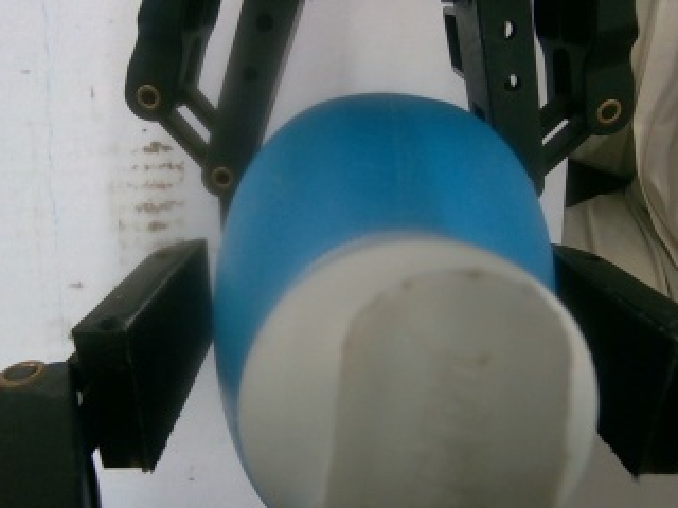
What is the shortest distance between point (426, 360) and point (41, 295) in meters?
0.276

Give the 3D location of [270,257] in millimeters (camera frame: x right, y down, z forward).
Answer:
(-12, 1, 81)

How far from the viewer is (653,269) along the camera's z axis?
1.316 ft

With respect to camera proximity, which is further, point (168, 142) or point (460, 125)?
point (168, 142)

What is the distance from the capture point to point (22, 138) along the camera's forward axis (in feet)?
0.844

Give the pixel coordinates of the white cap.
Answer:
(426, 390)

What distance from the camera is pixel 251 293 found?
8.2 centimetres

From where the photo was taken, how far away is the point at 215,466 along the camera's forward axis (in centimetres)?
28.3

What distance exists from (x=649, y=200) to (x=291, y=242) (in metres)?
0.425

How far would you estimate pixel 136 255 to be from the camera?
26.7 cm

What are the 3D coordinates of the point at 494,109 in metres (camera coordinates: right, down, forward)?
(0.034, -0.031, 0.100)

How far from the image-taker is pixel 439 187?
8.4 centimetres

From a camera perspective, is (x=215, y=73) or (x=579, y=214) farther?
(x=579, y=214)

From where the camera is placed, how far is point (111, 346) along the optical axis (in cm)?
6.8

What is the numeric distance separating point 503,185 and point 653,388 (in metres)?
0.043

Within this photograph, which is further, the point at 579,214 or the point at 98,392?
the point at 579,214

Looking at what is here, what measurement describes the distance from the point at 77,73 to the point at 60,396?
0.253 m

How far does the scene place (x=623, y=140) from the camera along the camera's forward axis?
42.5 cm
